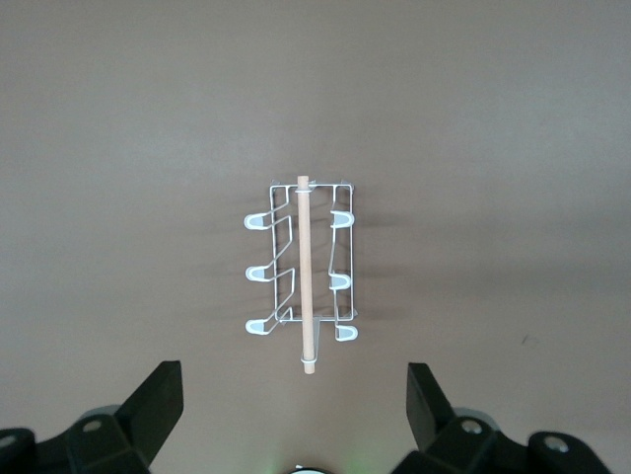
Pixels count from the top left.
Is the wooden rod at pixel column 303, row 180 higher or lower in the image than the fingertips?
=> In the image, the wooden rod at pixel column 303, row 180 appears higher than the fingertips.
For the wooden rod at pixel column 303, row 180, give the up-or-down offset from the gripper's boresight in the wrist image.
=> In the tool frame, the wooden rod's up/down displacement from the approach line is 10.8 cm up.
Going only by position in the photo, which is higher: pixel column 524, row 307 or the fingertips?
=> In the photo, pixel column 524, row 307 appears higher than the fingertips.
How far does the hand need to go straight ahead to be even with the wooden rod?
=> The forward distance from the fingertips along the gripper's pointing direction to the wooden rod is 29.7 cm.
